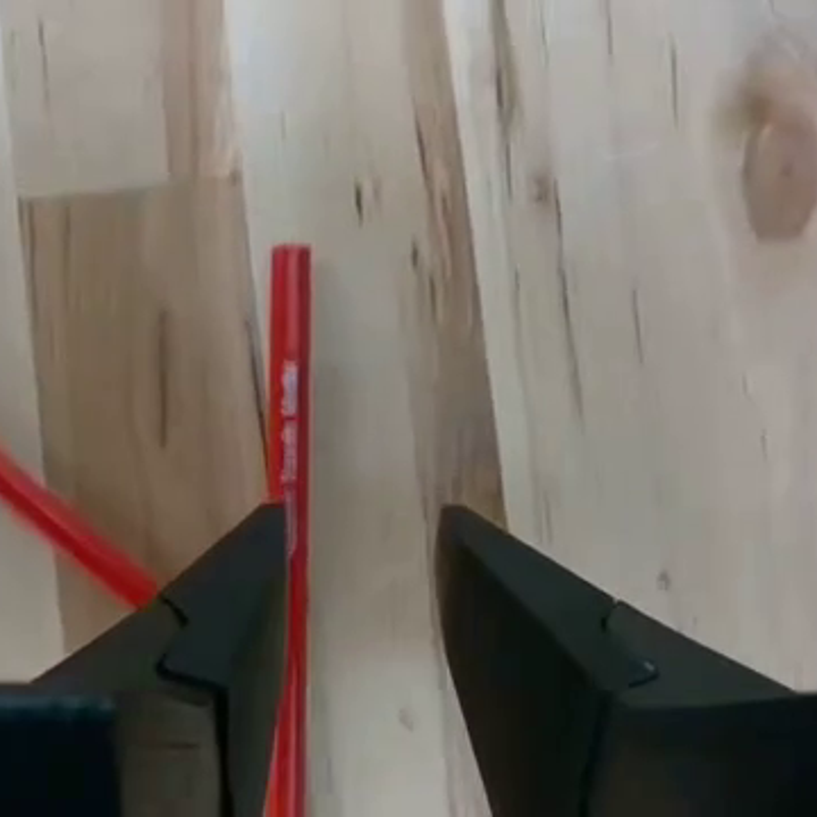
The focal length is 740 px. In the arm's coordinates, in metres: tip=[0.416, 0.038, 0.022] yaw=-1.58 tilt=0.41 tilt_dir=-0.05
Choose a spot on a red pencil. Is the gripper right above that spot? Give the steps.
Red pencil: pixel (289, 432)
Where the gripper would land: (357, 524)
Offset right in the image ≈ -0.013 m
Offset up in the image ≈ 0.018 m
Image right, in the arm's axes = (cos(yaw), sin(yaw)) = (cos(-1.58), sin(-1.58)) = (-0.009, -1.000)
Image up, in the arm's axes = (-sin(yaw), cos(yaw)) = (1.000, -0.009)
Move = offset right · image right + offset up · image up = -0.013 · (-0.009, -1.000) + 0.018 · (1.000, -0.009) = (0.018, 0.013) m
Goal = tip + move = (0.416, 0.038) + (0.018, 0.013) = (0.434, 0.051) m
Length of the move = √(0.018² + 0.013²) = 0.022 m
Lined up (within 0.02 m)? 0.022 ≥ 0.02, so no
